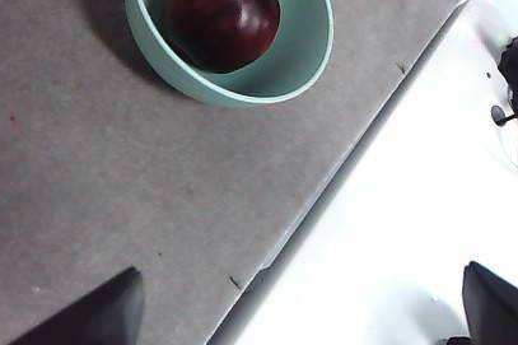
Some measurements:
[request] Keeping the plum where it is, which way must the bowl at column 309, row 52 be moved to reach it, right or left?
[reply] left
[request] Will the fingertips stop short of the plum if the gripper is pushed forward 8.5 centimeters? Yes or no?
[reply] yes
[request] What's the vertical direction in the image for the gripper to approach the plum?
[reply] up
